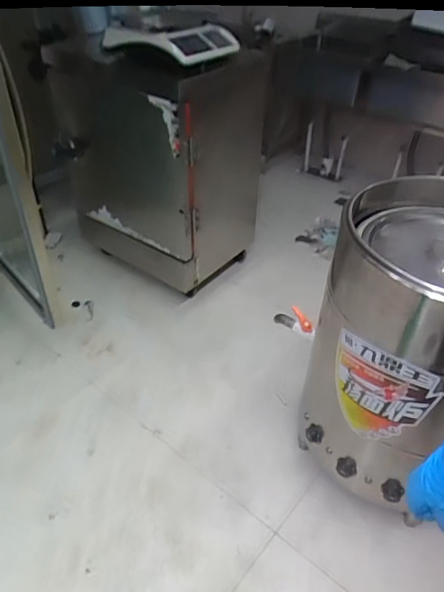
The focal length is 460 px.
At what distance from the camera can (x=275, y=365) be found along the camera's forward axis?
1641 millimetres

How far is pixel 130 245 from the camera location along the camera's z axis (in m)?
1.874

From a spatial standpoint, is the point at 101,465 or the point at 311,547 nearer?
the point at 311,547

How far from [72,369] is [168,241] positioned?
1.907ft

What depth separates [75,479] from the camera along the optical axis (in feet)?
4.335

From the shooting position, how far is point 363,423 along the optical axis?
3.504 ft

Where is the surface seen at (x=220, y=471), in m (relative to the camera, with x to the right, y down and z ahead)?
(-0.005, 0.515, 1.357)

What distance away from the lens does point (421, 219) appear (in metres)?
1.185

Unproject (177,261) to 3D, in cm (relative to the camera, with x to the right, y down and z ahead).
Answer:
(-17.3, -13.1, 178.0)

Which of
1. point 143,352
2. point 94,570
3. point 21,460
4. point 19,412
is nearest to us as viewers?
point 94,570

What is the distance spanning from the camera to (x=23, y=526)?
1.208m

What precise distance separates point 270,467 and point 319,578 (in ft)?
1.003

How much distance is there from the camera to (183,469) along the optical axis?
1.367m

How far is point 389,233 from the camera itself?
1101mm

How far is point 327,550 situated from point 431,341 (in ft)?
2.153

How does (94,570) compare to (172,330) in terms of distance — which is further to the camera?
(172,330)

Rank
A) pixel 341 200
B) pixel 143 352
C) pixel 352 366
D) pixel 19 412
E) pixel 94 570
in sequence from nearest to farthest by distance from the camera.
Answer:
1. pixel 352 366
2. pixel 94 570
3. pixel 19 412
4. pixel 143 352
5. pixel 341 200

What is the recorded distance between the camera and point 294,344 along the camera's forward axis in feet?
5.106

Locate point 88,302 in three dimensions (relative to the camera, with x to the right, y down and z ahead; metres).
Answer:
(-0.540, 0.028, 1.879)

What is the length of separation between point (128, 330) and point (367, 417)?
3.230 ft

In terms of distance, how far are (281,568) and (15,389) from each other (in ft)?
3.322

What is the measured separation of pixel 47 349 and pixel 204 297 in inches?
25.17

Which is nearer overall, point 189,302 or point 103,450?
point 103,450
